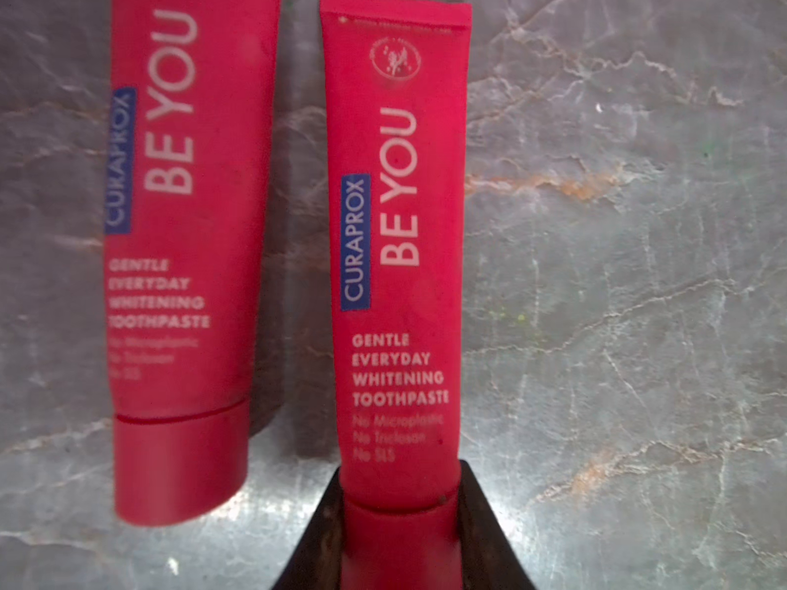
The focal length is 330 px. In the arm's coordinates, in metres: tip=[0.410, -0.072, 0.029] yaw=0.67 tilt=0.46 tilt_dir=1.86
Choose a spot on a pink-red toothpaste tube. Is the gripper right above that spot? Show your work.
Pink-red toothpaste tube: pixel (193, 47)
Where the gripper would land: (401, 478)
Gap right in the image ≈ -0.051 m
Gap up in the image ≈ 0.105 m
Image right, in the arm's axes = (cos(yaw), sin(yaw)) = (cos(0.67), sin(0.67)) = (0.784, 0.621)
Image up, in the arm's axes = (-sin(yaw), cos(yaw)) = (-0.621, 0.784)
Move = gap right × image right + gap up × image up = -0.051 × (0.784, 0.621) + 0.105 × (-0.621, 0.784) = (-0.105, 0.051) m
Target = tip + move = (0.410, -0.072) + (-0.105, 0.051) = (0.305, -0.021) m
Length of the move = √((-0.105)² + 0.051²) = 0.117 m
Lined up (within 0.02 m)? 0.117 ≥ 0.02, so no
